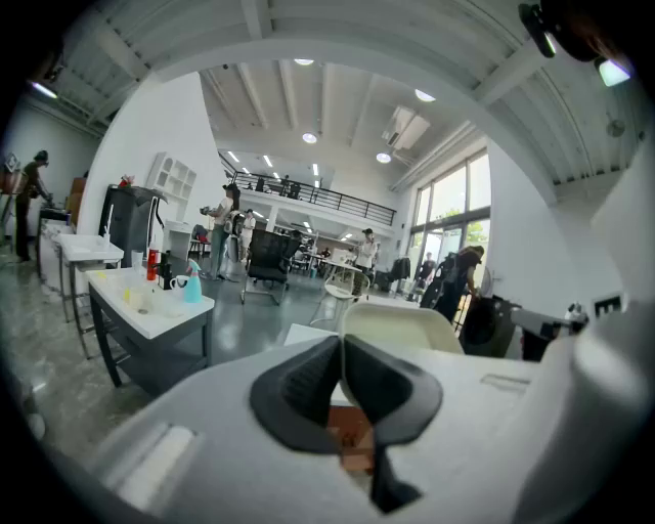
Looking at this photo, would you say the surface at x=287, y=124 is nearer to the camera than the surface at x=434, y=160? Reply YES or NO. NO.
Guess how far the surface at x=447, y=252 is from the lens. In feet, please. It's about 11.6ft away.
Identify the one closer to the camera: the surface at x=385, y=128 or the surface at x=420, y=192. The surface at x=385, y=128 is nearer.
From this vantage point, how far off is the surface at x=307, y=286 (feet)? The camera is 11.3ft from the surface at x=307, y=286.
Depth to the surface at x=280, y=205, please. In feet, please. 18.5ft from the camera.
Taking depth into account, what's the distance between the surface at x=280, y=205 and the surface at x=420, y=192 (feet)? I get 17.8ft.
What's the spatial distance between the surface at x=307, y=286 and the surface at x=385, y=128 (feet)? Straight line: 18.7ft.
